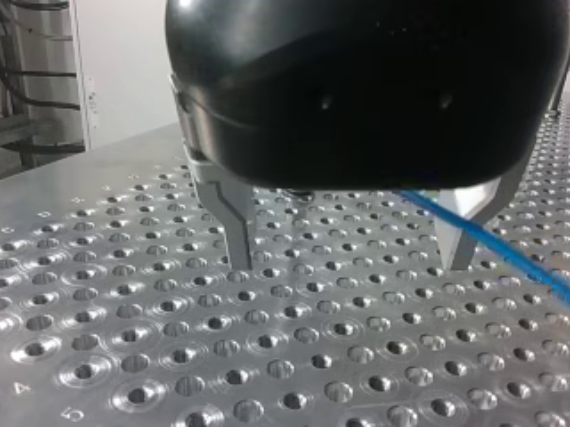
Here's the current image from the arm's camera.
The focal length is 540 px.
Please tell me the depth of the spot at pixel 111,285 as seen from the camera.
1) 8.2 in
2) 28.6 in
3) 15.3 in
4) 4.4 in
1
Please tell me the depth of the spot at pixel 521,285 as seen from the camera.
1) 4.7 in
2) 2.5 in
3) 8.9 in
3
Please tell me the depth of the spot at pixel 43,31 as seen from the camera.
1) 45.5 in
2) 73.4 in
2
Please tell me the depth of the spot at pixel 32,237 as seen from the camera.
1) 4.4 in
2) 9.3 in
2
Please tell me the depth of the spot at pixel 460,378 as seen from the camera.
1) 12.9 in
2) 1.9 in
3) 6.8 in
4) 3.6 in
3
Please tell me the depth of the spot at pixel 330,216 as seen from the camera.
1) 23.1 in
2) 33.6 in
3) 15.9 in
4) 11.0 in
4
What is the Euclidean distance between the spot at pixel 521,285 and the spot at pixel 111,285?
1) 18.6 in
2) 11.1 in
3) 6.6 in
3
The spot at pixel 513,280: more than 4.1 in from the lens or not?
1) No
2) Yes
2
